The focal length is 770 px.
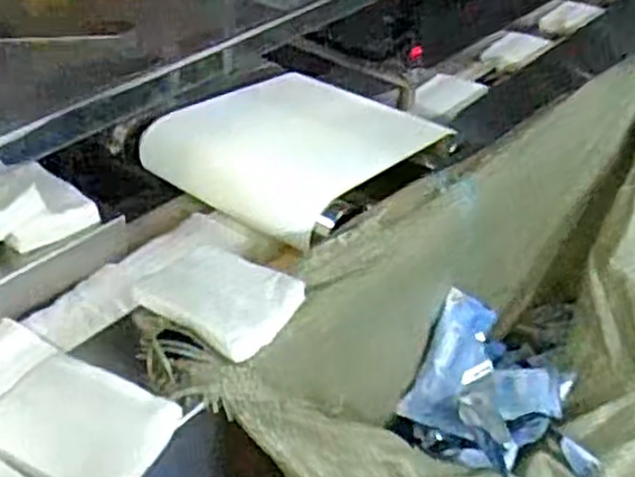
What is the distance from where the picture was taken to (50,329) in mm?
564

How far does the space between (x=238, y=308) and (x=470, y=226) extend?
0.294m

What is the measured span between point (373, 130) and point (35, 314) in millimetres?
344

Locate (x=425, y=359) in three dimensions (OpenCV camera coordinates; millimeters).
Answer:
(108, 122, 779)

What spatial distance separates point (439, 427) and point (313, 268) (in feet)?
1.009

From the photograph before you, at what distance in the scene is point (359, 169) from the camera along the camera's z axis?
68.1 cm

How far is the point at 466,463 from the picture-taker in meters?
0.721

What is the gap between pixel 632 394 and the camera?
78.7cm

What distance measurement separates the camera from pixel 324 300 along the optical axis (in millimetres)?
556

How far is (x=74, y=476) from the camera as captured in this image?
407 millimetres

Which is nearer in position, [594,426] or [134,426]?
[134,426]

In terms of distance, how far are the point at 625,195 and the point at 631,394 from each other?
239 millimetres

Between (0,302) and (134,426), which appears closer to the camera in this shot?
(134,426)

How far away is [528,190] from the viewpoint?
2.555 feet

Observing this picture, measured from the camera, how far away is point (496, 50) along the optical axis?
108.0cm

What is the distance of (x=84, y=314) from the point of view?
22.89 inches

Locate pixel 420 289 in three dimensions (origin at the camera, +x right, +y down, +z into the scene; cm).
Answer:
(9.7, 4.8, 72.7)

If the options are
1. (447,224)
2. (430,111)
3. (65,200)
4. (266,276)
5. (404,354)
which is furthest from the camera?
(430,111)

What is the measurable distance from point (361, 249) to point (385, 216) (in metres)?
0.033

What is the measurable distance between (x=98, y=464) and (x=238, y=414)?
0.095m

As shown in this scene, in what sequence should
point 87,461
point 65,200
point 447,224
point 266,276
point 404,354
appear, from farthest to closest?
point 404,354 > point 447,224 > point 65,200 > point 266,276 > point 87,461

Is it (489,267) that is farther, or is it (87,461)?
(489,267)

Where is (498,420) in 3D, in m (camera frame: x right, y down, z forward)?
(0.171, 0.172, 0.739)
